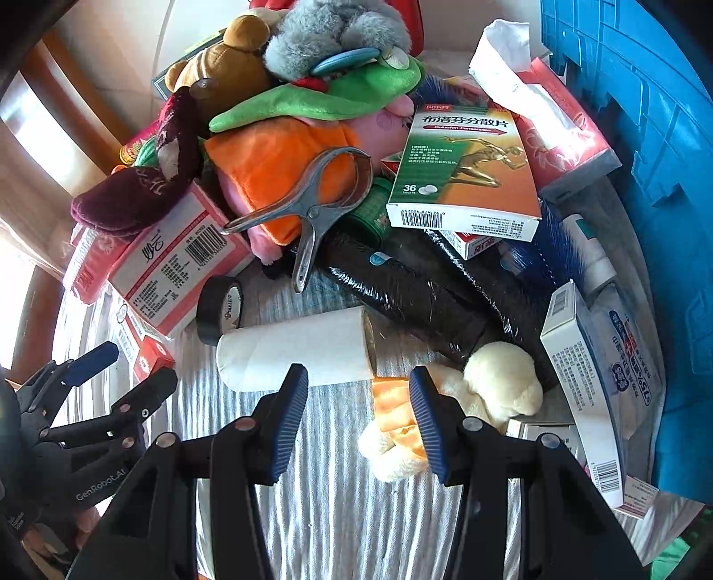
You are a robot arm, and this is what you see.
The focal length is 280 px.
- Which one's further back, point <220, 407> or point <267, 159>?
- Point <220, 407>.
- Which one's further back, point <504, 369> or point <229, 229>?
- Point <229, 229>.
- Which one's further back, point <559, 199> or point <126, 221>?
- Point <559, 199>.
- please estimate depth for point <370, 178>
Measure in meters.
- 0.182m.
